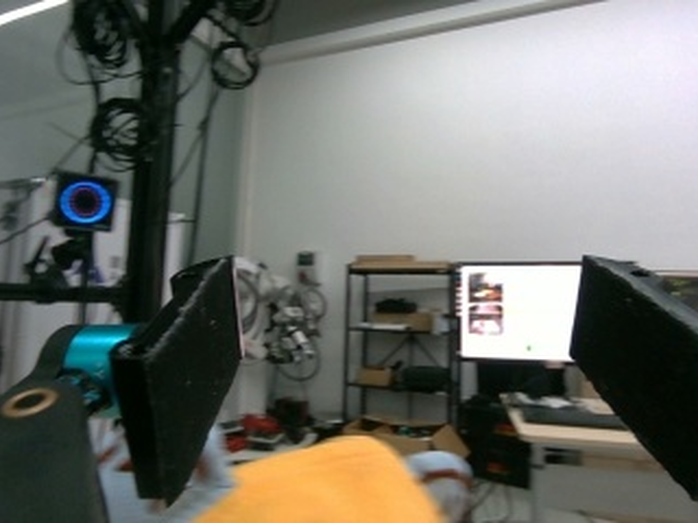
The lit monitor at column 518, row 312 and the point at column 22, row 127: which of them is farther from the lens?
point at column 22, row 127
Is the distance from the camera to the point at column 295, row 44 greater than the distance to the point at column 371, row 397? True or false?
true
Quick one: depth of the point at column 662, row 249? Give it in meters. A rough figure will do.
2.8
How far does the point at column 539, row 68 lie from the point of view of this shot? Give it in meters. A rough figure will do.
3.2
